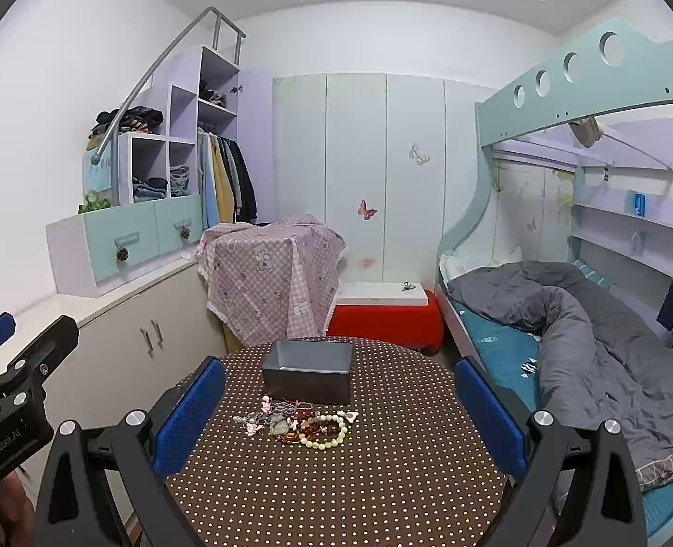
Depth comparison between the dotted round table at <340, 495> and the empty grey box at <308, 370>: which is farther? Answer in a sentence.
Of the dotted round table at <340, 495> and the empty grey box at <308, 370>, the camera is farther from the empty grey box.
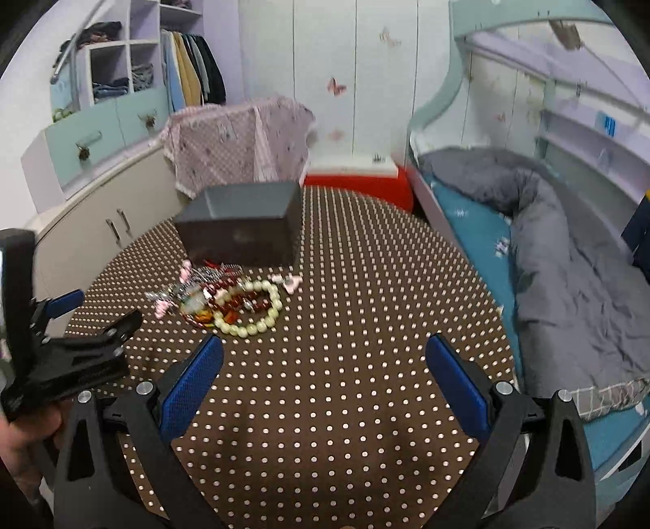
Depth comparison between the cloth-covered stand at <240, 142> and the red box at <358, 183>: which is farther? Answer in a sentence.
Of the cloth-covered stand at <240, 142> and the red box at <358, 183>, the camera is farther from the red box.
